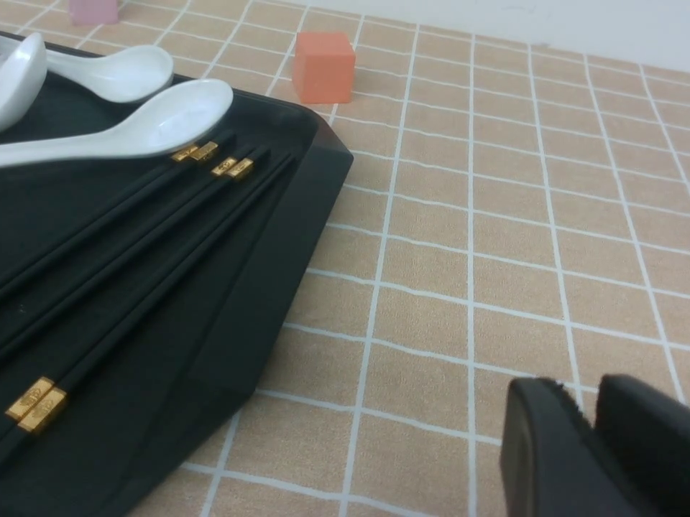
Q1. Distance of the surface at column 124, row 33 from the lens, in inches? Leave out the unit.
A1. 19.8

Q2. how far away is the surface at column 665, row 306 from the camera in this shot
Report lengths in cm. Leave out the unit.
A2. 35.2

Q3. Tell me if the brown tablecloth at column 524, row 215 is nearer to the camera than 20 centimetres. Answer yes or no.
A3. No

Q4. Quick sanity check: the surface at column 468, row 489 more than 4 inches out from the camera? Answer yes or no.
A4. Yes

